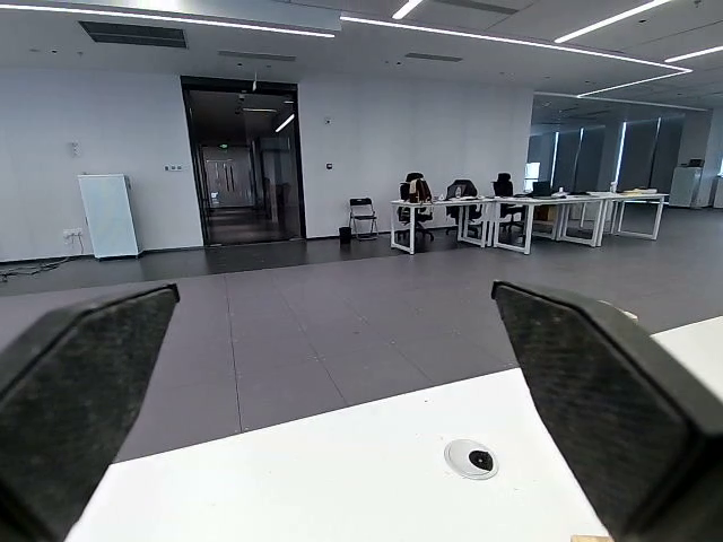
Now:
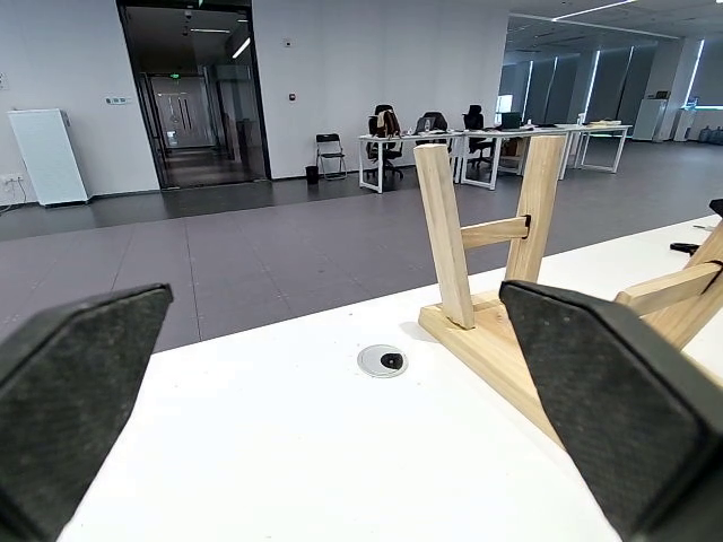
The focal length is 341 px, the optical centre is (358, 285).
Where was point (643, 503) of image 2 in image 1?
on the gripper
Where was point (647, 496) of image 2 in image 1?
on the gripper
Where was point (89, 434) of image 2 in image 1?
on the gripper
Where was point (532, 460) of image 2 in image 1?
out of view
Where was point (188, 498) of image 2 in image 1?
out of view
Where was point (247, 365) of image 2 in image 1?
[332, 457]
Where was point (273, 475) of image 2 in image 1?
out of view
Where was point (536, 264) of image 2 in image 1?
hidden
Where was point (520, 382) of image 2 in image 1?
hidden
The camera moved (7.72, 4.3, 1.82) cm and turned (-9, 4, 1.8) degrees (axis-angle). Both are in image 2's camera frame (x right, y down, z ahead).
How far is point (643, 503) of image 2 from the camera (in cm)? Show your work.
In image 1: it moves with the camera, so can't triangulate
Depth ≈ 4.9 cm
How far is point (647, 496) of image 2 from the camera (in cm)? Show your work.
In image 1: it moves with the camera, so can't triangulate
Depth ≈ 4.9 cm
